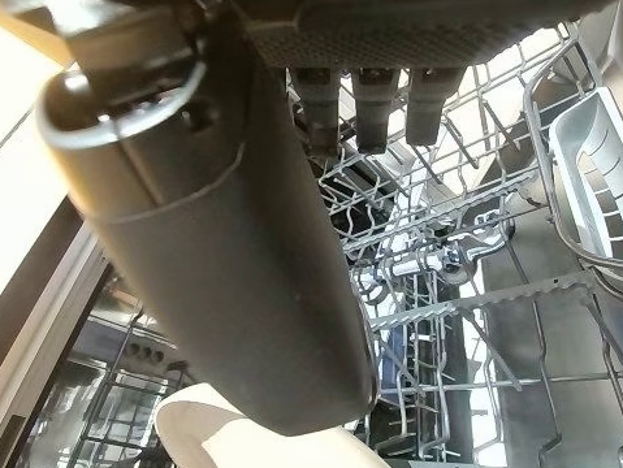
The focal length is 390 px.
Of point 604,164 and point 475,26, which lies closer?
point 475,26

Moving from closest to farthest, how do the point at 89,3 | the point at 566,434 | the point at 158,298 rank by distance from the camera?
the point at 89,3
the point at 158,298
the point at 566,434

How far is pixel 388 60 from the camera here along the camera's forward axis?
0.069 m

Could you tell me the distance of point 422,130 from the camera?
13.7 centimetres

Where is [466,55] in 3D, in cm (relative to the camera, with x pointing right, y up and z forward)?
(2.7, 3.1, 6.6)

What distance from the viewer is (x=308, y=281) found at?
73mm

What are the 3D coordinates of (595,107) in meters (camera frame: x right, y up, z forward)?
(0.203, 0.091, 0.267)

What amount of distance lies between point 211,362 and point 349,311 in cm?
3.0

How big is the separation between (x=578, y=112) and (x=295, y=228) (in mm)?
295

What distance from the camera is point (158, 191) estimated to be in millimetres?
54

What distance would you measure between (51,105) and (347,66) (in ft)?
0.157

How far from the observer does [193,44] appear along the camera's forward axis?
0.048 m

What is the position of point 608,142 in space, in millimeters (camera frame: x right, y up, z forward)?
(206, 64, 260)

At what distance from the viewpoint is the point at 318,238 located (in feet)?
0.242

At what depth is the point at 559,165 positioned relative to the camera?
25.3cm

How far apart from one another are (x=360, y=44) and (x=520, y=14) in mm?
24

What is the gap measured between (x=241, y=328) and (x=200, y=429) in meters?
0.229

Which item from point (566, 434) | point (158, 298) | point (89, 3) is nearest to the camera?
point (89, 3)

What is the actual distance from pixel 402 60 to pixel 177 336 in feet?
0.211

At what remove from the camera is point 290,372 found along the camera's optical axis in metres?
0.083

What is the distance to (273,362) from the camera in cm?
8.0

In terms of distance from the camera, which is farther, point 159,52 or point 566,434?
point 566,434
